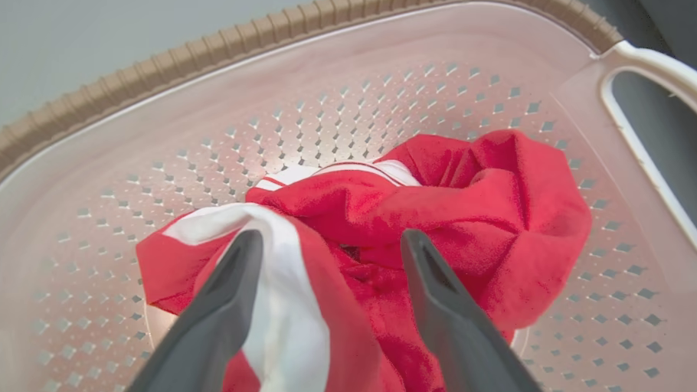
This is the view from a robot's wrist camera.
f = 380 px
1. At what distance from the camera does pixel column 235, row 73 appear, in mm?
151 mm
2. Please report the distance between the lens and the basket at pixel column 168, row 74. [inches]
5.3 in
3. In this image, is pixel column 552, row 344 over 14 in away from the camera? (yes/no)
no
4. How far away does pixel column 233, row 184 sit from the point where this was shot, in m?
0.218 m
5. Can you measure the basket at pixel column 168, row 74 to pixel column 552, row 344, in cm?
25.2 cm
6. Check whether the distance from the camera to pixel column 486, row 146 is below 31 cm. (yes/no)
yes
